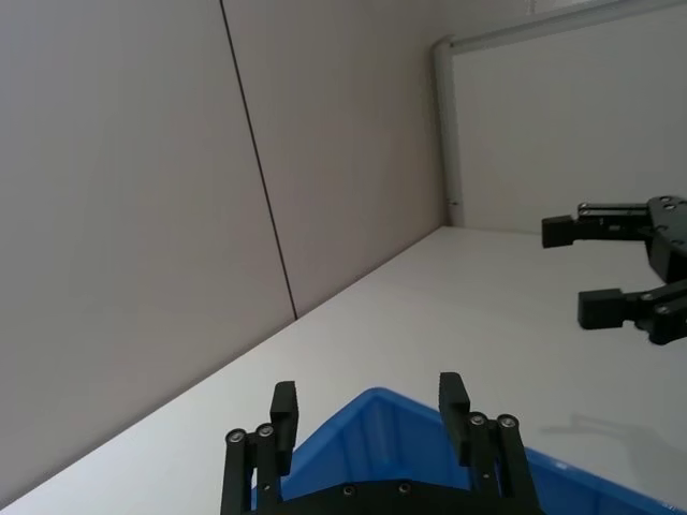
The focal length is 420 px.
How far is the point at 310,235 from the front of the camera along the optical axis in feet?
2.039

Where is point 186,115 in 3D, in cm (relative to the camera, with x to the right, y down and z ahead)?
(-17.4, -14.9, 46.1)

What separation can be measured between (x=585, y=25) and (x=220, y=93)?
53.1 cm

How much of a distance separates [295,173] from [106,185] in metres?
0.245

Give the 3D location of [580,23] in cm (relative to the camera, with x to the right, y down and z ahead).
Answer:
(34.5, -33.5, 61.5)

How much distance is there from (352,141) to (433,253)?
0.248 meters

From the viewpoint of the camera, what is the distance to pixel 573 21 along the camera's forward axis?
0.619 meters

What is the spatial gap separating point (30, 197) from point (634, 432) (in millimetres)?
546

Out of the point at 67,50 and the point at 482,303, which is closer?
the point at 67,50

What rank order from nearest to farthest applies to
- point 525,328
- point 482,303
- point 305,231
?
point 525,328 → point 482,303 → point 305,231

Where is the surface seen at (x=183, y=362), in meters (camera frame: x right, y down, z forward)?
(-0.190, 0.130, 0.493)

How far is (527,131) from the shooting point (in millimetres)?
712

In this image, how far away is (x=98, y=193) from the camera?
40.4 centimetres

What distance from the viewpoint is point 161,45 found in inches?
17.03

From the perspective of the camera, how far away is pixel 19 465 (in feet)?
1.250

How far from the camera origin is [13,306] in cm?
36.3

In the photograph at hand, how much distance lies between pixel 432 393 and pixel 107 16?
0.479 m

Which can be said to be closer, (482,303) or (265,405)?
(265,405)

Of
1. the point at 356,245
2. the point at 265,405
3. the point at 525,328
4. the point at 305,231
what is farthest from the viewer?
the point at 356,245

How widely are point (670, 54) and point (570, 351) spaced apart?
438mm

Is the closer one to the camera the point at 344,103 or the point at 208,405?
the point at 208,405

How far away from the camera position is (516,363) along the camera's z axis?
445mm

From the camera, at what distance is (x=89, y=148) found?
1.292 feet
